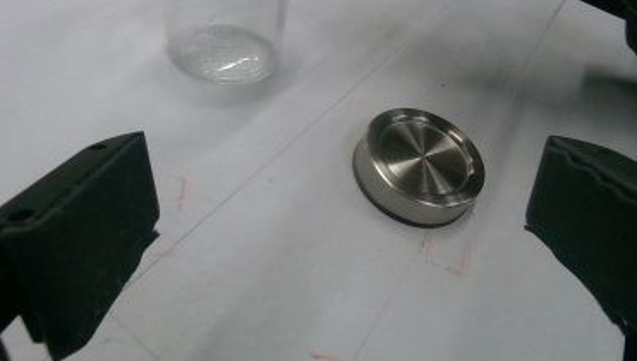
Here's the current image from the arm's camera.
From the surface at x=248, y=208 to the surface at x=426, y=55 it is 206 mm.
The depth gap between the surface at x=248, y=208 and the farther surface at x=517, y=169 is 59 mm.
Along the optical axis, the surface at x=392, y=55 is offset behind the surface at x=279, y=131 by 71 mm.
Between the surface at x=279, y=131 and the surface at x=260, y=306, the distance is 104 mm.
Relative to the surface at x=260, y=306, the surface at x=426, y=55 is further back by 144 mm.
In camera coordinates, the surface at x=553, y=360 has a depth of 174 mm.
Straight-line distance, the surface at x=517, y=169 to the surface at x=392, y=55: 127 mm.
